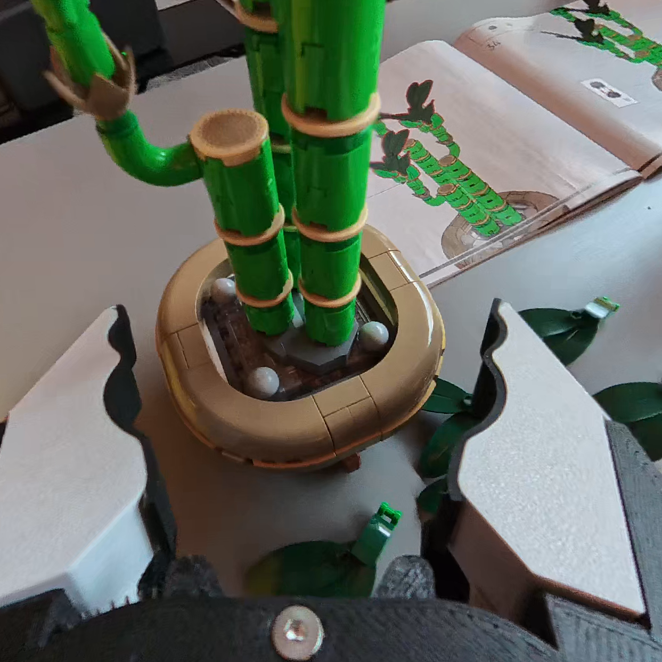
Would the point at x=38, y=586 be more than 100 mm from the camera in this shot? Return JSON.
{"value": false}
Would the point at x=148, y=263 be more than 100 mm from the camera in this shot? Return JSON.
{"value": true}
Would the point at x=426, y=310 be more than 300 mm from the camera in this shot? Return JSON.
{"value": false}
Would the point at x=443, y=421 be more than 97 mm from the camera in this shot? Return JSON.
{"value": true}
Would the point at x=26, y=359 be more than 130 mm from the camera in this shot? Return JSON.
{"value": true}
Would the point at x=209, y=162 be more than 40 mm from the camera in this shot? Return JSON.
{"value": true}
